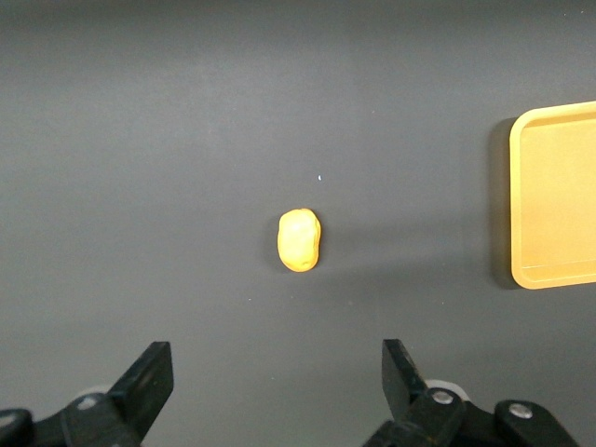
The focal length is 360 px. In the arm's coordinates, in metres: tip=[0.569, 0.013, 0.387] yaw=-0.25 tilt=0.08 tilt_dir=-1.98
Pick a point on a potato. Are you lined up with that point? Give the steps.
Potato: pixel (298, 240)
Where the gripper would land: (296, 231)
Error right in the picture: about 0.002 m
Error up in the picture: about -0.013 m
Picture right, in the arm's axes = (cos(yaw), sin(yaw)) = (cos(-0.25), sin(-0.25)) = (0.969, -0.247)
Picture up, in the arm's axes = (-sin(yaw), cos(yaw)) = (0.247, 0.969)
Move = error right * picture right + error up * picture up = 0.002 * (0.969, -0.247) + (-0.013) * (0.247, 0.969) = (-0.001, -0.013) m
Goal = tip + move = (0.569, 0.013) + (-0.001, -0.013) = (0.568, 0.000) m
Distance to move = sqrt((-0.001)^2 + (-0.013)^2) = 0.013 m
Lined up (within 0.02 m)? 0.013 < 0.02, so yes
